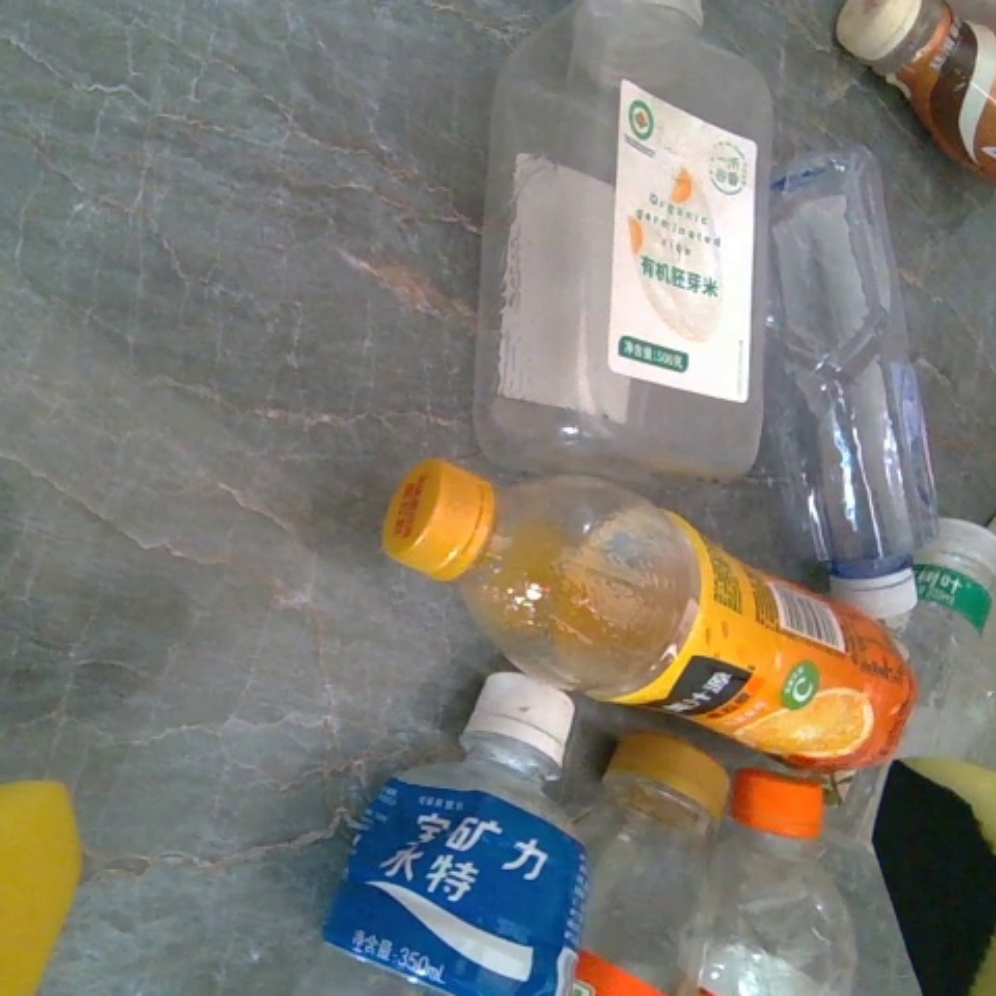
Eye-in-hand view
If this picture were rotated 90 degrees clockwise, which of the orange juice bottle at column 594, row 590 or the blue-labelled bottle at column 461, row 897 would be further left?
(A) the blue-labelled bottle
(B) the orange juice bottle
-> (A)
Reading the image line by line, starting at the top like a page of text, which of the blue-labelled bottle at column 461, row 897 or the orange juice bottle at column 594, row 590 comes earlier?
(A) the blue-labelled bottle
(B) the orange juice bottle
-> (B)
